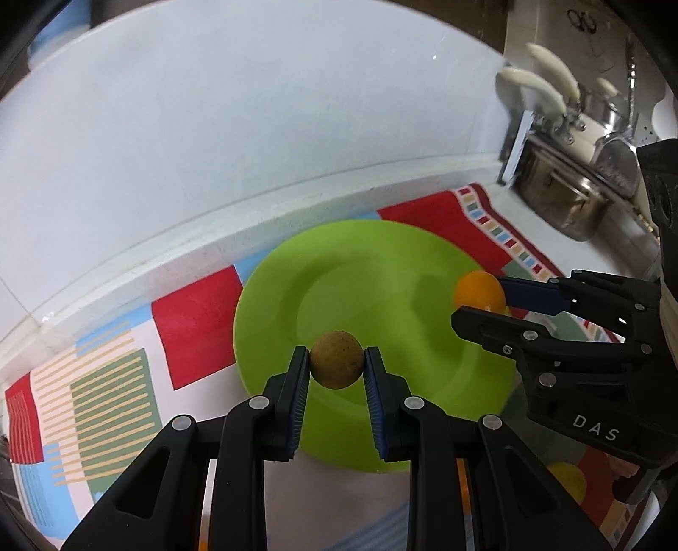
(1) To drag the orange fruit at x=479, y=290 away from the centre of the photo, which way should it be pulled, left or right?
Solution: right
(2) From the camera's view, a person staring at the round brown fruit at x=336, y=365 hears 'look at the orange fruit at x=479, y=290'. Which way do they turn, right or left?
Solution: right
